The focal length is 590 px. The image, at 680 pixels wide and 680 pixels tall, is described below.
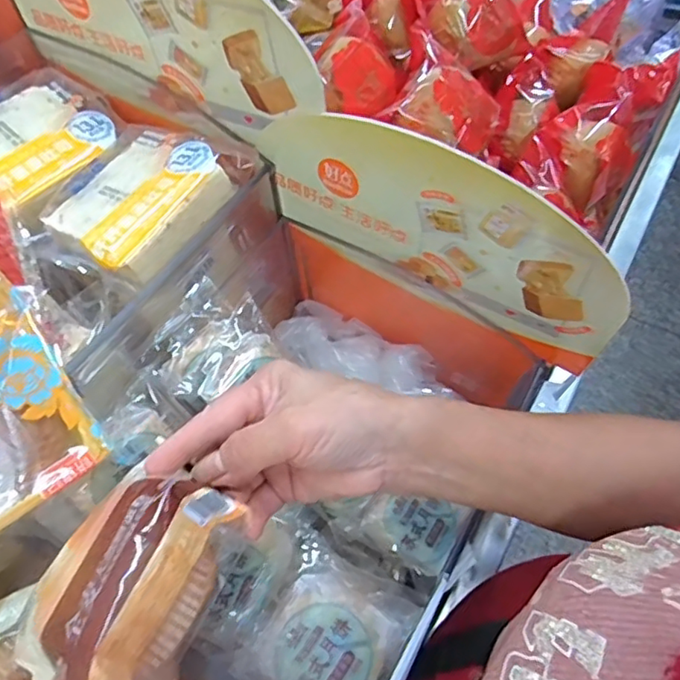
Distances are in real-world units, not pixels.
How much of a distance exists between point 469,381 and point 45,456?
14.10 inches

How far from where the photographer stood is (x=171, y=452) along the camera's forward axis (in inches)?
11.95

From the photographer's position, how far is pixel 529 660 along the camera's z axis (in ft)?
0.800

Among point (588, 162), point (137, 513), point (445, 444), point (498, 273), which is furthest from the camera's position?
point (588, 162)

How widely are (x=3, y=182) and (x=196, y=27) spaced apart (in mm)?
175

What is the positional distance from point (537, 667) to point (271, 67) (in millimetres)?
365

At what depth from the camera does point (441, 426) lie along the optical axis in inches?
12.18

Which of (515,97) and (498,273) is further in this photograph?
(515,97)

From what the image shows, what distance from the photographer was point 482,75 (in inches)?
20.40

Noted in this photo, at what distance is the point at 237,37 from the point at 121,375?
239 mm

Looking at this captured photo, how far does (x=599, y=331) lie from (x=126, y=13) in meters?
0.403

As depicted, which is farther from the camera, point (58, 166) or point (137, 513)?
point (58, 166)

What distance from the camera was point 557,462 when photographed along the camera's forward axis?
1.071ft

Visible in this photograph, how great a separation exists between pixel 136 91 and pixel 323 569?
390 mm

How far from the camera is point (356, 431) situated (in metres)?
0.292

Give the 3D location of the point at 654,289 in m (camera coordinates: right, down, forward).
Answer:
(0.854, -0.139, 1.572)

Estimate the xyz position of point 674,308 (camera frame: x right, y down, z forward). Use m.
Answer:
(0.877, -0.083, 1.517)

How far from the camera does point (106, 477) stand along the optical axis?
354 millimetres

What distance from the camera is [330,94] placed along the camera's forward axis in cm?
41.6

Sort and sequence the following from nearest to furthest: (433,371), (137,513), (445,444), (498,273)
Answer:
1. (137,513)
2. (445,444)
3. (498,273)
4. (433,371)

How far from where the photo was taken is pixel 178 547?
0.266 metres

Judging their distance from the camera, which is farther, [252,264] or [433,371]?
[433,371]

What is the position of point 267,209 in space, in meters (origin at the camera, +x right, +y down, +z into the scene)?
(-0.060, -0.109, 0.487)
